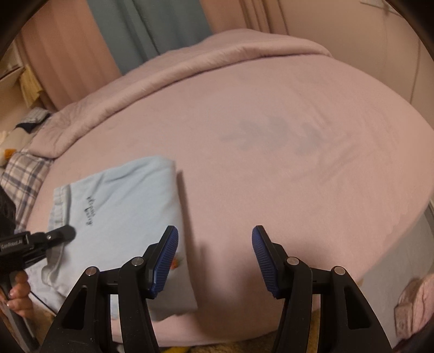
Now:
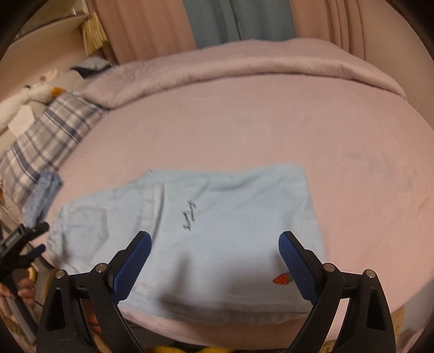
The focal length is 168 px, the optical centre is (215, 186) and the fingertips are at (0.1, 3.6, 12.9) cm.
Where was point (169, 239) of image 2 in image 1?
[80, 238]
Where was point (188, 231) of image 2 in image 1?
[90, 227]
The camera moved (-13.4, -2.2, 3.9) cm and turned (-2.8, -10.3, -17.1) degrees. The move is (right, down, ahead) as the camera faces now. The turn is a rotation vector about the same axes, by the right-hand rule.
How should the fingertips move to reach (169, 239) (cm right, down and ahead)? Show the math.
Same point in image 1: (80, 238)
Lens distortion: too large to triangulate
Estimated depth ≈ 16.4 cm
Right of the camera ≈ -4.8 cm
Down from the camera ≈ 5.6 cm
Offset = (right, down, depth) − fingertips = (-4.8, 5.6, 16.4) − (0.1, 3.6, 12.9) = (-4.9, 2.0, 3.5) cm
Would closing now pinch that exact spot? no
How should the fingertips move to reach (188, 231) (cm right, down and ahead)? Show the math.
Same point in image 1: (90, 227)
Lens distortion: too large to triangulate
Estimated depth ≈ 16.6 cm
Right of the camera ≈ -2.8 cm
Down from the camera ≈ 4.7 cm
Offset = (right, down, depth) − fingertips = (-2.8, 4.7, 16.6) − (0.1, 3.6, 12.9) = (-2.9, 1.1, 3.7) cm
Would closing now pinch that exact spot? no
